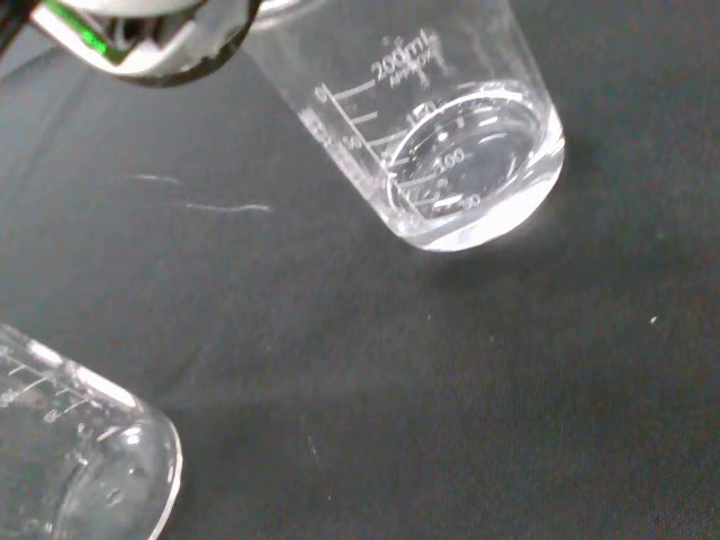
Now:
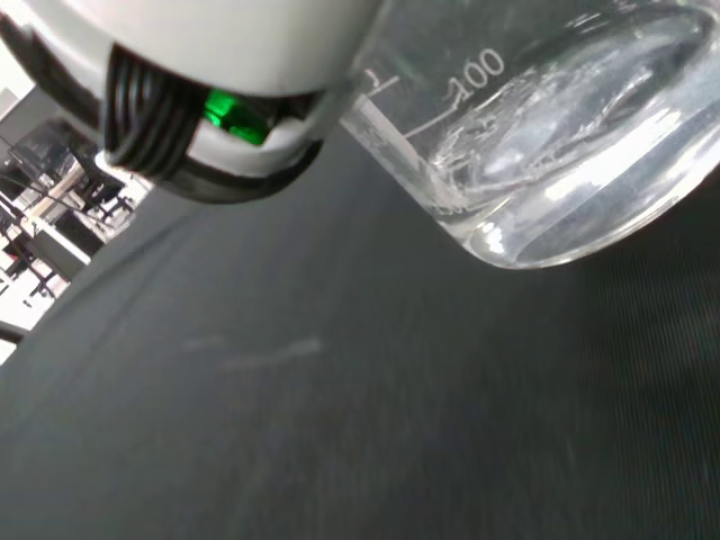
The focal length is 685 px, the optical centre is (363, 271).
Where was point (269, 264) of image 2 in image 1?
[212, 109]
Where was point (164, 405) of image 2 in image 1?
[132, 228]
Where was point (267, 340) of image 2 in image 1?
[219, 188]
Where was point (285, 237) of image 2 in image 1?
[225, 83]
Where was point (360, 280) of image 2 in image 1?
[297, 152]
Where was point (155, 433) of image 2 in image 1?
[129, 251]
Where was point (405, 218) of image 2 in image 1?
hidden
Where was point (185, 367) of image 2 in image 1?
[144, 195]
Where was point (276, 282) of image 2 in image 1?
[221, 132]
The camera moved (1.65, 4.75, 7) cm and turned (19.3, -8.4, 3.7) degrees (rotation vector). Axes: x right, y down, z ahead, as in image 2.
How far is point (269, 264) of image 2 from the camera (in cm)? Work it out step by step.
In image 1: (212, 109)
Lens distortion: small
Without the rotation = (212, 109) rotated by (-19.3, 8.4, -3.7) degrees = (315, 351)
Shift in y = 351 - 264 = 87 px
Pixels from centre = 351 - 271 = 80 px
Depth = (focal length × move down - pixels from centre × move ahead) / shift = (685 × 4.75 - 80 × 7) / 87 = (3253.75 - 560) / 87 = 2693.75 / 87 = 31.0 cm
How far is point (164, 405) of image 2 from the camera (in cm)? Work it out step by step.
In image 1: (132, 228)
Lens distortion: small
Without the rotation = (132, 228) rotated by (-19.3, 8.4, -3.7) degrees = (239, 473)
Shift in x = 239 - 164 = 75 px
Pixels from centre = 239 - 363 = -124 px
Depth = (focal length × move right - pixels from centre × move ahead) / shift = (685 × 1.65 - (-124) × 7) / 75 = (1130.25 - (-868)) / 75 = 1998.25 / 75 = 26.6 cm
